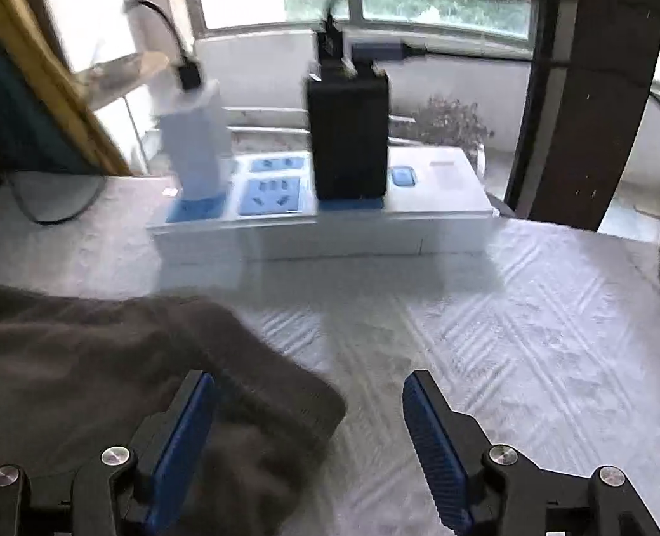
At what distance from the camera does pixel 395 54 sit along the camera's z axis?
148 mm

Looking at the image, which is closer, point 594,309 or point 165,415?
point 165,415

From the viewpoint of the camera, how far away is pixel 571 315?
0.170 metres

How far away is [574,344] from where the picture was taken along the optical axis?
6.25 inches

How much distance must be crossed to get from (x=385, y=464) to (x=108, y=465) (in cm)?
10.0

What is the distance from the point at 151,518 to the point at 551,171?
0.282 metres

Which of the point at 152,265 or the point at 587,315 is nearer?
the point at 587,315

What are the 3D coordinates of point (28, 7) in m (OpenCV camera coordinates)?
(-0.224, -0.202, 0.178)

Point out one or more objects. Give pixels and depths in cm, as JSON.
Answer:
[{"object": "power strip", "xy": [322, 220], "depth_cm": 18.8}]

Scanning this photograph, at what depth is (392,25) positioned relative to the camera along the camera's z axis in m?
1.370

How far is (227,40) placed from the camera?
1.504 metres

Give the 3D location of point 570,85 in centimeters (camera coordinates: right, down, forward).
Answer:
(14.8, -11.2, 18.8)

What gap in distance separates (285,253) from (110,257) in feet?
0.377

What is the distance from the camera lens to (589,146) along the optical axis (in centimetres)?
20.9

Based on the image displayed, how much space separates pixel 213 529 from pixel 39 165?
0.359m

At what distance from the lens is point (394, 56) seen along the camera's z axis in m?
0.149

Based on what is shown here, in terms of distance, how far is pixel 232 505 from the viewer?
0.114 meters

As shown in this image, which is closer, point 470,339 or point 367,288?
point 470,339
